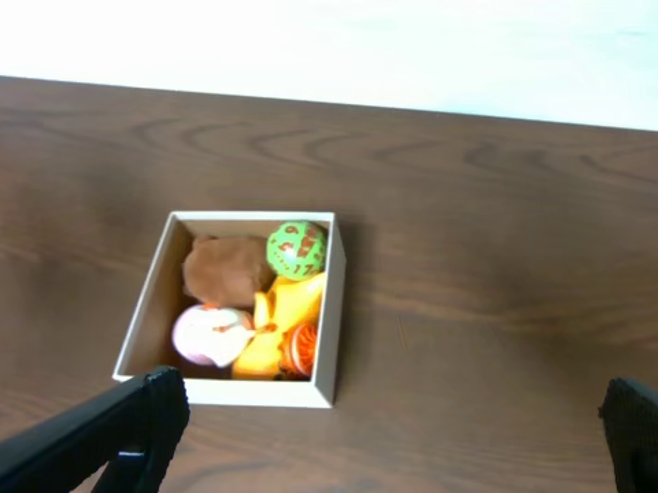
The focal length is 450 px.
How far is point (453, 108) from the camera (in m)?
0.691
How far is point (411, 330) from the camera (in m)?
0.516
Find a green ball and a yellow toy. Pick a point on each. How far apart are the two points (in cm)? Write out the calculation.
Green ball: pixel (295, 244), depth: about 46.0 cm
Yellow toy: pixel (289, 303), depth: about 47.0 cm
Gap in the image plane: about 6.3 cm
Depth gap = 47.0 - 46.0 = 1.0 cm
Distance = sqrt(gap in the image plane^2 + depth gap^2) = sqrt(6.3^2 + 1.0^2) = 6.4 cm
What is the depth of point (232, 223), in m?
0.483
